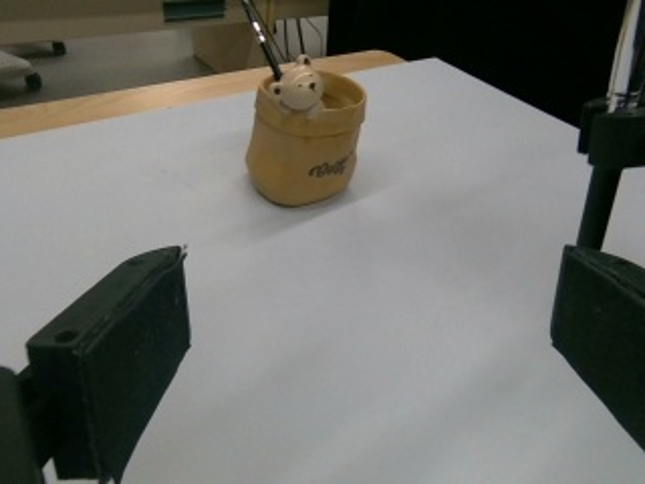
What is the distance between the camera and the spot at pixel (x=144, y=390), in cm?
It's about 7.7 centimetres away.

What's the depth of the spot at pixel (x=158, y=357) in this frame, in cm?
Depth: 8.2 centimetres.

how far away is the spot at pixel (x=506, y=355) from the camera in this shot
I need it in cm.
I'd say 25.4 centimetres.

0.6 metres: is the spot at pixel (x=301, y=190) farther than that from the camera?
no

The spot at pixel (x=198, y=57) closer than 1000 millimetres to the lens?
no

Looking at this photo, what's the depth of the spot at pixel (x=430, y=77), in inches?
About 22.7 inches.

